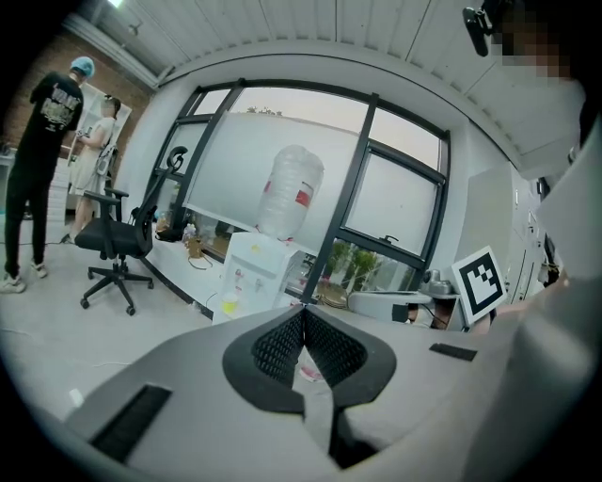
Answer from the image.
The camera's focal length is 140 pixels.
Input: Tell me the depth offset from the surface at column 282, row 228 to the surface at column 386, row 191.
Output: 446mm
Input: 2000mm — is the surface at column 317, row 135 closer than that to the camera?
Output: yes
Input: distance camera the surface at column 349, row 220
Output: 1175mm
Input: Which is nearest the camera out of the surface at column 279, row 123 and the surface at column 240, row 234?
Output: the surface at column 240, row 234
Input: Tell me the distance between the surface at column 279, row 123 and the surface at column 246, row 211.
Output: 995mm
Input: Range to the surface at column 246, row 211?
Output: 1315mm
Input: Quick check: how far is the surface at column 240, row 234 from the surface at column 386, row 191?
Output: 1211mm
